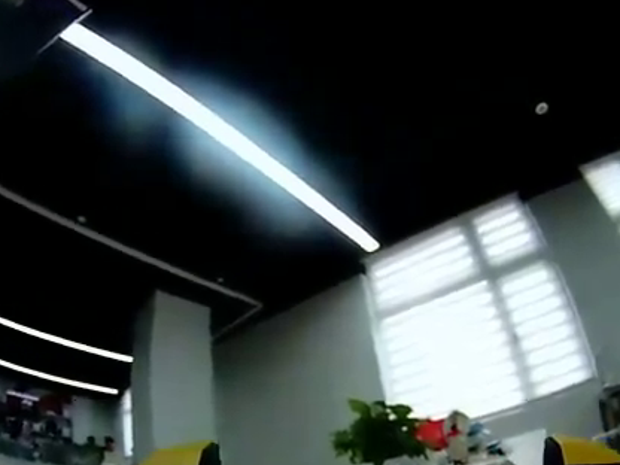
The z-distance from the camera to pixel column 474, row 289 is 2.31 m.
From the look of it, pixel column 541, row 274 is 1.98 m from the camera.
The depth gap between pixel column 561, row 419 and the farther pixel column 549, row 212 is 0.77 m.
The camera's distance to pixel column 346, row 282 comes out to 3.18 m.
